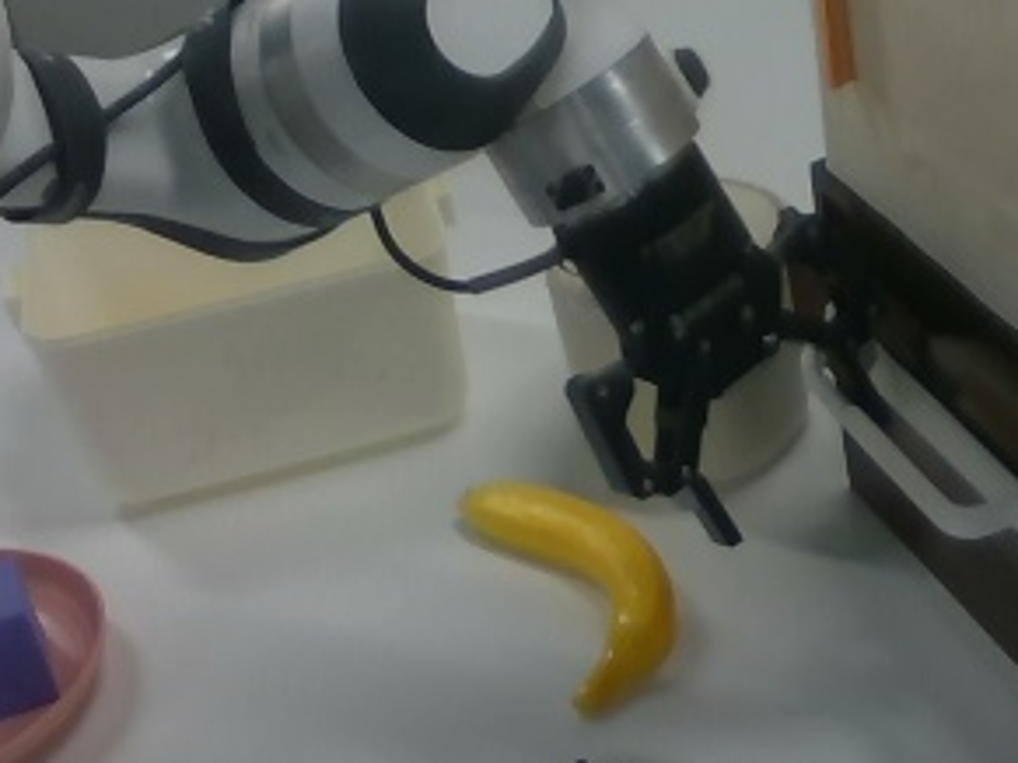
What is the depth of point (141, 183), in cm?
82.9
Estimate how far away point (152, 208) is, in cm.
84.1
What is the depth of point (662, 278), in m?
0.904
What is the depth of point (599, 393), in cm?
91.5
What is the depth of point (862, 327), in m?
0.978
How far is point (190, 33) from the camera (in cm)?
84.9
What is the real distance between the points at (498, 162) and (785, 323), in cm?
14.9
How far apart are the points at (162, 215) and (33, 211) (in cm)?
6.0
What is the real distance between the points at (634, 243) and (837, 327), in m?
0.117
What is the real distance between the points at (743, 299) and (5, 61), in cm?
37.2
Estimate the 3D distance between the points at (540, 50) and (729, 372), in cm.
18.3
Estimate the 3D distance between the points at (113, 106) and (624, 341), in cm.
24.0
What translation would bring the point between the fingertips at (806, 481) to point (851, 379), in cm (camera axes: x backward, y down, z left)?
-0.2, -4.7, -2.1
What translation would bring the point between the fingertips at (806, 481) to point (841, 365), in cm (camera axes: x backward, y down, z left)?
-0.2, -5.3, -1.6
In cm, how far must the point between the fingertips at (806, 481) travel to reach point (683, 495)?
6.6
